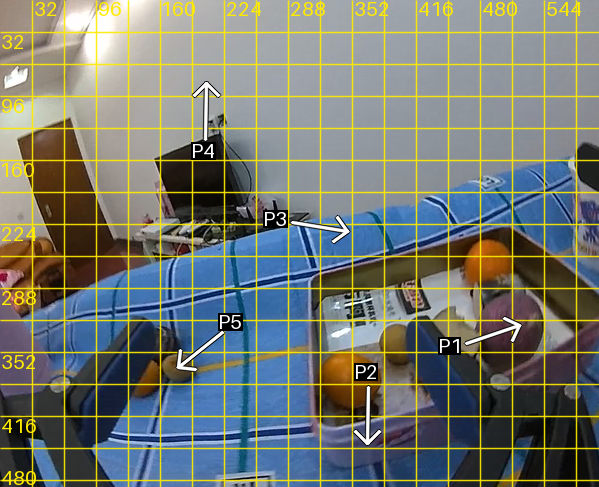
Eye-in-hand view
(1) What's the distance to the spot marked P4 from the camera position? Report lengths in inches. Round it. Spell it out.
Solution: sixty-three inches
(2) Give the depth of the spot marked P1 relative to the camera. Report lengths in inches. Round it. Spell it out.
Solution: five inches
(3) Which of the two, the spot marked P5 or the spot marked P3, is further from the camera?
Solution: the spot marked P3
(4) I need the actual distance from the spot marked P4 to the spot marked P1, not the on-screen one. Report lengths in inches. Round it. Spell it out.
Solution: seventy-six inches
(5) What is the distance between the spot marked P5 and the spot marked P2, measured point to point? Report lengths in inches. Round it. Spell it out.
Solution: seven inches
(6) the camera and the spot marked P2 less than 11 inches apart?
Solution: yes
